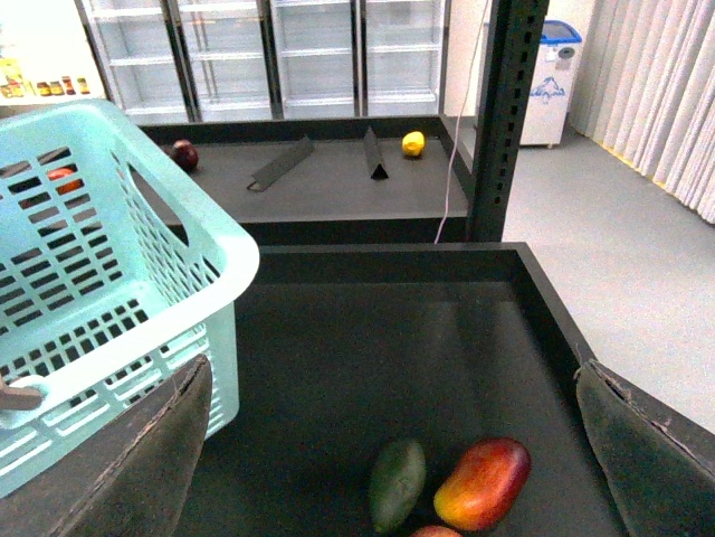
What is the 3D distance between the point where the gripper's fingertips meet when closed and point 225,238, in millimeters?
189

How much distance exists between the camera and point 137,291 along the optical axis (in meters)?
0.485

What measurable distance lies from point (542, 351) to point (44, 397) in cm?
63.4

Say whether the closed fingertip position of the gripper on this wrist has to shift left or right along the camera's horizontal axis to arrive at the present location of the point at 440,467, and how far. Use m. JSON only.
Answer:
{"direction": "right", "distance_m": 0.087}

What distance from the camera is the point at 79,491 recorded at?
61 mm

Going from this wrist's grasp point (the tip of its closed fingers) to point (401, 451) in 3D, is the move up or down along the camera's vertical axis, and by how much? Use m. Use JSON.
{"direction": "down", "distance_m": 0.169}

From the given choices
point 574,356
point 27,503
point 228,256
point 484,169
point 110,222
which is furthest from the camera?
point 484,169

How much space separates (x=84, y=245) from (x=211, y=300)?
280 millimetres

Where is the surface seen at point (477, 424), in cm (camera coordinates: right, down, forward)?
(15.1, 19.0, 55.9)

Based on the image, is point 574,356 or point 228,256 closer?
point 228,256

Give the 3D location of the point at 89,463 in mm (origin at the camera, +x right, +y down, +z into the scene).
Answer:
(-41, 29, 67)

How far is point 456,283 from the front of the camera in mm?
821

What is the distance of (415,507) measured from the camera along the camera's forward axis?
1.537 ft

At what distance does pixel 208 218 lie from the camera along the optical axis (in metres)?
0.275

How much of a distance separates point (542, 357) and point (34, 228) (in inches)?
25.49

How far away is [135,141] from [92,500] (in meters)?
0.337

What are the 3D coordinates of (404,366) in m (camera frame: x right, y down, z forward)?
(0.069, 0.136, 0.654)

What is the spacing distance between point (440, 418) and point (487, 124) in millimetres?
465

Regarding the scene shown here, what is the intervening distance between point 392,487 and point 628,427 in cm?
41.3

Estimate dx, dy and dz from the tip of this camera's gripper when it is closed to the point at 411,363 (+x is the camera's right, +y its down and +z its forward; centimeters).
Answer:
(7.2, 11.0, 56.0)

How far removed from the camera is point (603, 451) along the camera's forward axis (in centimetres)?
8.9

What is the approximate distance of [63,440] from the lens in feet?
0.837

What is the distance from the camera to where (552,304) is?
2.165 feet

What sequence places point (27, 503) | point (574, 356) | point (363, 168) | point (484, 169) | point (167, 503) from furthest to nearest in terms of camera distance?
point (363, 168) → point (484, 169) → point (574, 356) → point (167, 503) → point (27, 503)

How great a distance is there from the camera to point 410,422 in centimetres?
56.4

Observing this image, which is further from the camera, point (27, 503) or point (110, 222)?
point (110, 222)

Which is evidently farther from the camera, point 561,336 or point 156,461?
point 561,336
